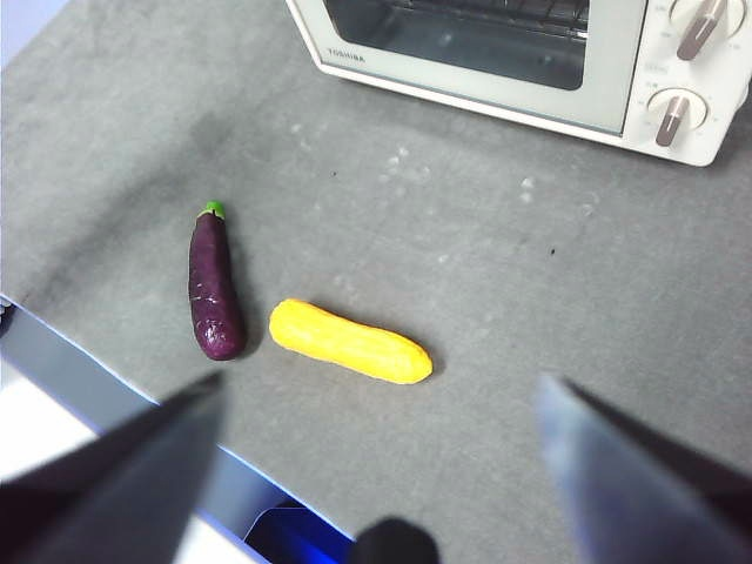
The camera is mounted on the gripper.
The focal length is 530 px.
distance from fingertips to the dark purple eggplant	32 cm.
